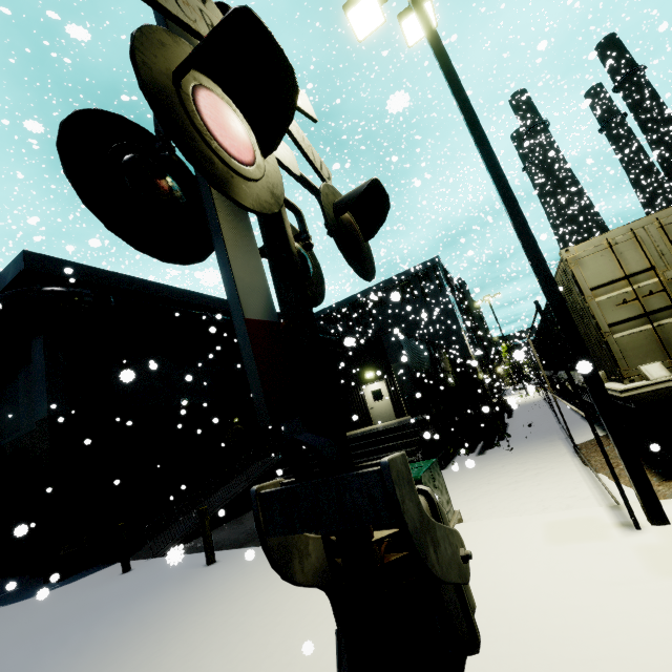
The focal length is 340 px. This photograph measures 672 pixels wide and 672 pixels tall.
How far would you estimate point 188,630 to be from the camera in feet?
15.4

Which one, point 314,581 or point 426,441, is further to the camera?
point 426,441

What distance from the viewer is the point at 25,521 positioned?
1261 cm

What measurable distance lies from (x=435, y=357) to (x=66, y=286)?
77.8ft

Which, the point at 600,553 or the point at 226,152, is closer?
the point at 226,152

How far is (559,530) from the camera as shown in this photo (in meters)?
4.54

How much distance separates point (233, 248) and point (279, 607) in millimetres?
5182

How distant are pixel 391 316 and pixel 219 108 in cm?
3710

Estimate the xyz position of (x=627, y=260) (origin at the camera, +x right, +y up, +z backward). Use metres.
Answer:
(5.17, 1.33, -5.96)

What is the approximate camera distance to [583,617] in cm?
293

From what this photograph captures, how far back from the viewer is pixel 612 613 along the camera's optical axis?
2883 mm

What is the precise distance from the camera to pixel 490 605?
344 centimetres

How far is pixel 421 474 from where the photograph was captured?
5.45m

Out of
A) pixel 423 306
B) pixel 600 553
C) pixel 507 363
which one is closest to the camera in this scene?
pixel 600 553

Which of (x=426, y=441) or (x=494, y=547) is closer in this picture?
(x=494, y=547)

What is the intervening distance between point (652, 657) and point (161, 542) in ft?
39.8

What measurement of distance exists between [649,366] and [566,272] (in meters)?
2.33

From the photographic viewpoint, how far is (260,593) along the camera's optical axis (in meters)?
5.23

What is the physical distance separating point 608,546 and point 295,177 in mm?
5130

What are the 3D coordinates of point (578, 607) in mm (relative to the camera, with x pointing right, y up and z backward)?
(2205, -2472, -3061)

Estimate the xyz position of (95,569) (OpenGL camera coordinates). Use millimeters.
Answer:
(-7234, -7013, -10086)

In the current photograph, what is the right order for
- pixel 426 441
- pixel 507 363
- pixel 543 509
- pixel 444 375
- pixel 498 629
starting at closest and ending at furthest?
pixel 498 629 < pixel 543 509 < pixel 426 441 < pixel 444 375 < pixel 507 363

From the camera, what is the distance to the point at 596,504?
5.35 m
